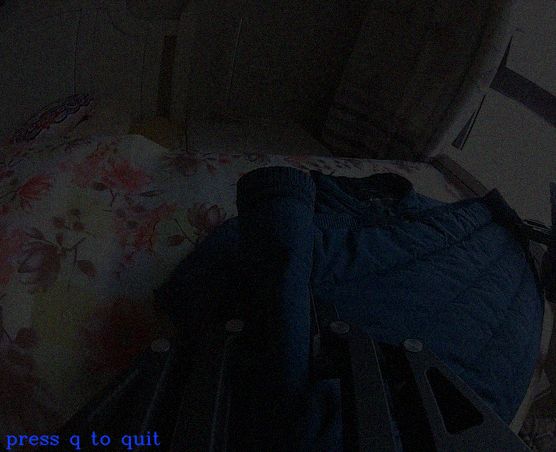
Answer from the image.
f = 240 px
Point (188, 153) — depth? 34.5 cm
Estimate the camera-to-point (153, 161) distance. 30.7 cm
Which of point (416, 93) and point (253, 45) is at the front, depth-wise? point (416, 93)
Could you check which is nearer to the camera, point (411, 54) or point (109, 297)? point (109, 297)
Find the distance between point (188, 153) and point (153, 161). 6.0 cm
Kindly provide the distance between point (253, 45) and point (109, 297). 100.2 cm
